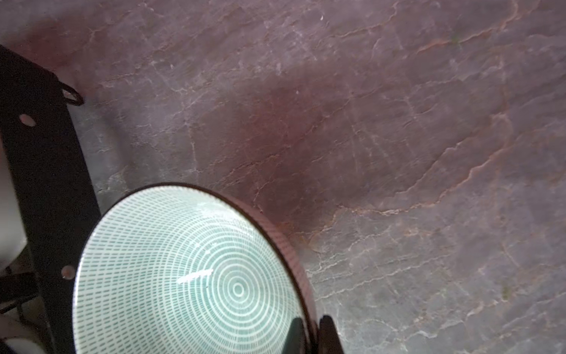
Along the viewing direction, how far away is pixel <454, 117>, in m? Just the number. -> 0.183
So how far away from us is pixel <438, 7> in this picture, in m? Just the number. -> 0.197
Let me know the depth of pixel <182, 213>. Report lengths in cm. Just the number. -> 12.5
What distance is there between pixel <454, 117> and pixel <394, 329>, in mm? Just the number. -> 152
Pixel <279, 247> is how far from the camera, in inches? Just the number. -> 3.4
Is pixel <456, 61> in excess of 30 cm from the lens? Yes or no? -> No.
